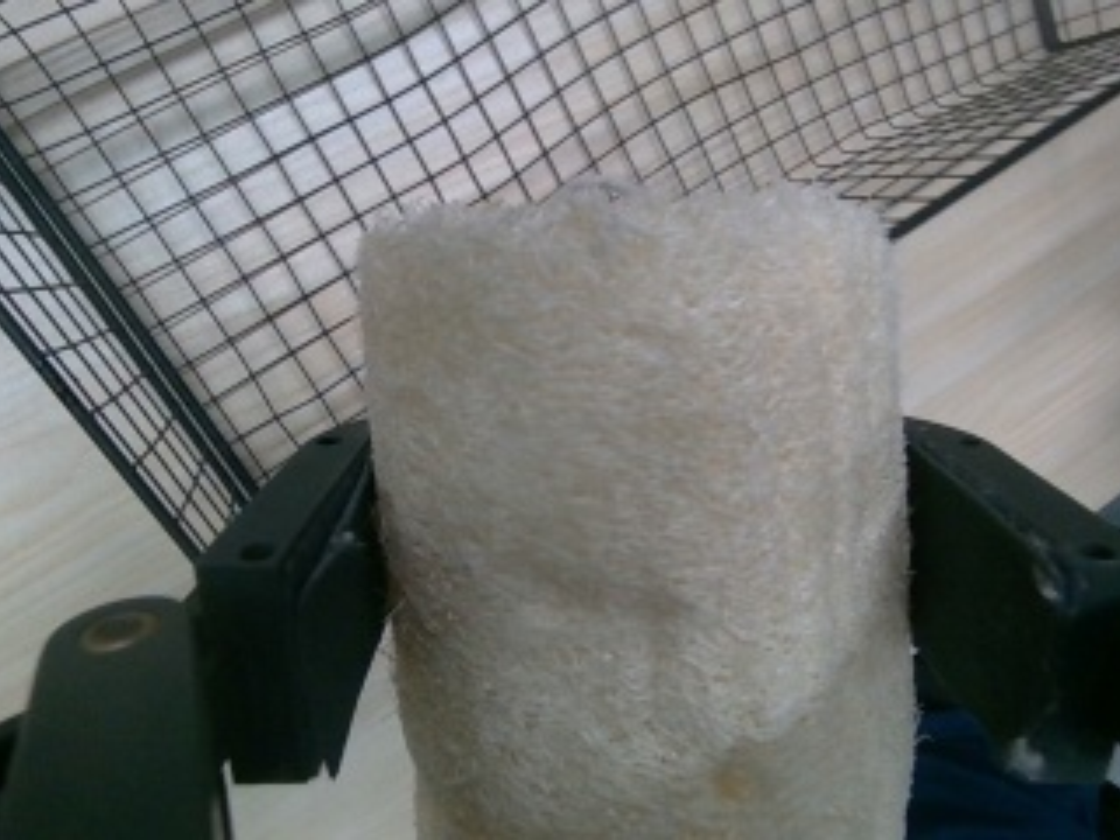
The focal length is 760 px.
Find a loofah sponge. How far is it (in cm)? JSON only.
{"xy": [631, 341], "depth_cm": 6.8}
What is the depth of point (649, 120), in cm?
25.9
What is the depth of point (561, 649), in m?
0.075
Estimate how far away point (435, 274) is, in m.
0.073
